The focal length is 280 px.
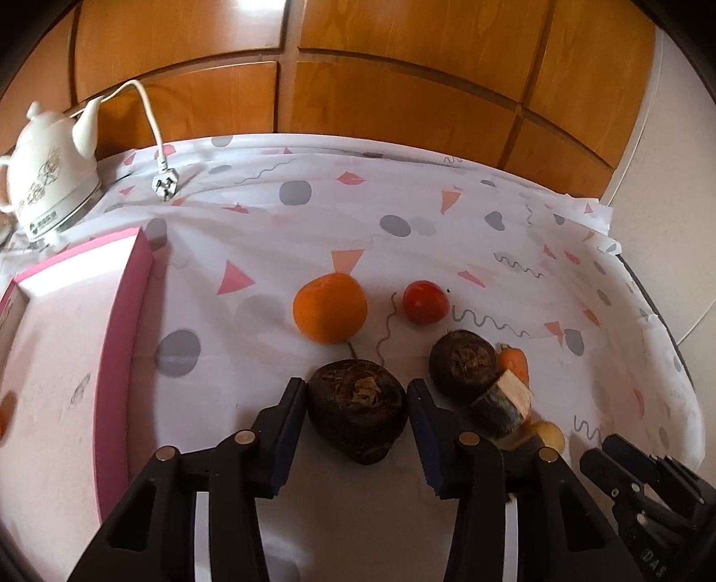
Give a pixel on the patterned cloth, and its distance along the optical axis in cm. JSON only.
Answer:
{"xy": [448, 215], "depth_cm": 27.6}

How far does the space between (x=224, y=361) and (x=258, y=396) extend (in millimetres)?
27

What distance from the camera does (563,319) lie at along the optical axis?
208 mm

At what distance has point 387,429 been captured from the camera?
0.097 meters

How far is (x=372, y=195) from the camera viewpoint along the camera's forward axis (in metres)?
0.257

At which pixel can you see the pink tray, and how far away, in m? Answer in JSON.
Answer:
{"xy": [121, 340], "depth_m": 0.108}

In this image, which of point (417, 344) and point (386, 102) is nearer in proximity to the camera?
point (417, 344)

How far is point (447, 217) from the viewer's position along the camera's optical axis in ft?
0.904

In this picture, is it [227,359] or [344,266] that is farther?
[344,266]

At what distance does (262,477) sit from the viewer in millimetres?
62

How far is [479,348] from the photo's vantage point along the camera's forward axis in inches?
5.65

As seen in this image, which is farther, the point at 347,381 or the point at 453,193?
the point at 453,193

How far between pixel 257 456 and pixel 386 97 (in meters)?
0.430

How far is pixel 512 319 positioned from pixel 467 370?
93 millimetres

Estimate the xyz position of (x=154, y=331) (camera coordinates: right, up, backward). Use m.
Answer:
(-0.120, -0.011, -0.132)

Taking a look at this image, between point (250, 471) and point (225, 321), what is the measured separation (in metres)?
0.103

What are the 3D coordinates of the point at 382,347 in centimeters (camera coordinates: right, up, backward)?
(1.6, -2.1, -16.0)

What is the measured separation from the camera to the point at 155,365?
12.0cm

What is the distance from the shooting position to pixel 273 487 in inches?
2.47
